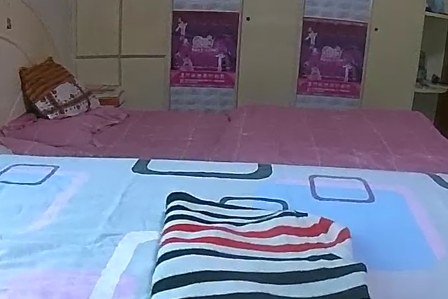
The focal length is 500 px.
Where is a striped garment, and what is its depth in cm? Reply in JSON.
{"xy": [239, 278], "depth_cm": 49.2}
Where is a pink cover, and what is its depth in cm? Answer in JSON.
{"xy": [277, 136], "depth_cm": 188.0}
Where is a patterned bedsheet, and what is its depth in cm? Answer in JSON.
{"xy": [15, 260], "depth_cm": 53.9}
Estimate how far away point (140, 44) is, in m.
2.612
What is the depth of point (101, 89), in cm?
261.6
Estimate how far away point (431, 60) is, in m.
3.190
